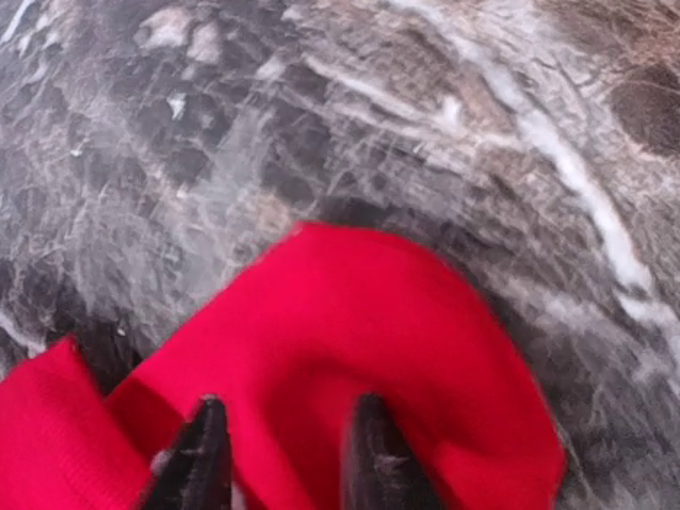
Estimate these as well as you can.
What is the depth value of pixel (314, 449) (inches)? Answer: 3.6 in
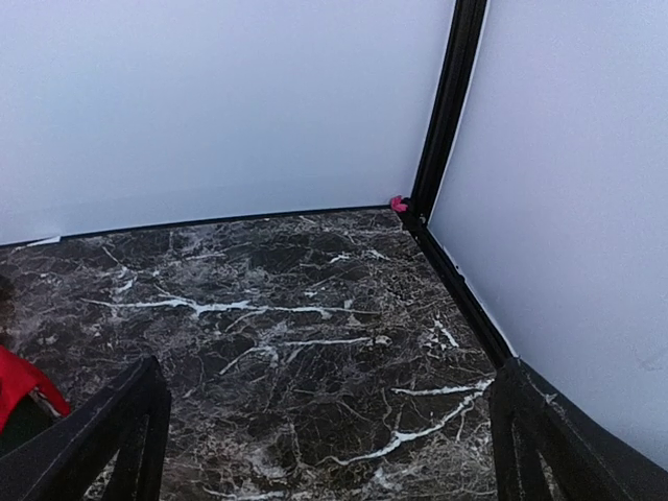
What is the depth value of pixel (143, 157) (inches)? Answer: 16.1 in
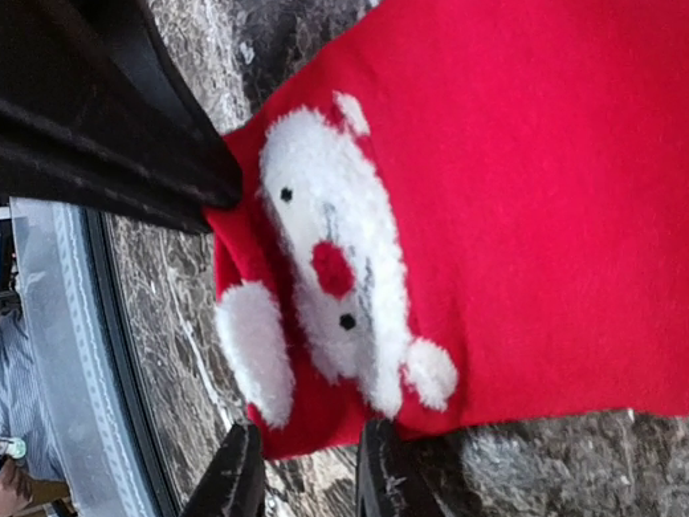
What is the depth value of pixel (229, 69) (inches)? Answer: 4.7 in
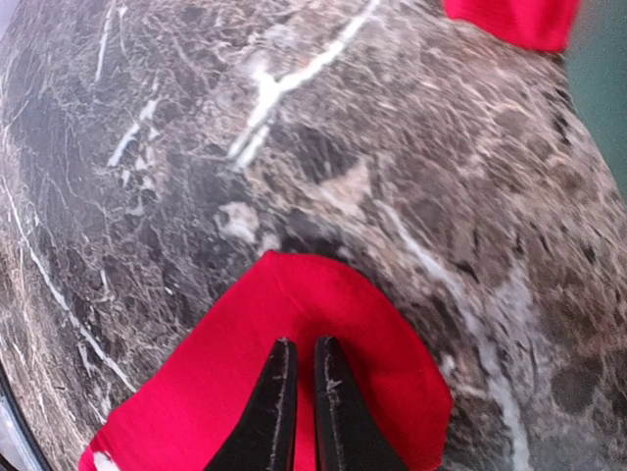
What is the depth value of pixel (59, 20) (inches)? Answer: 6.9 in
